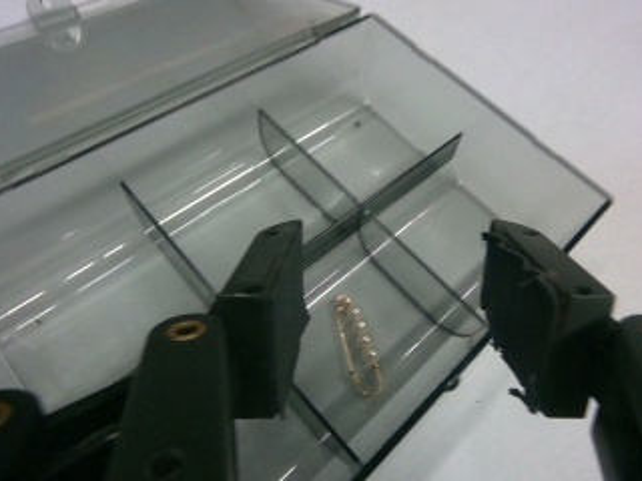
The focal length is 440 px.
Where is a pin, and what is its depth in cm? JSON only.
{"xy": [360, 347], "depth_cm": 15.9}
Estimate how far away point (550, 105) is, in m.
0.242
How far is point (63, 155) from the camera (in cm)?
13.0
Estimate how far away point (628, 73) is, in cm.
26.9
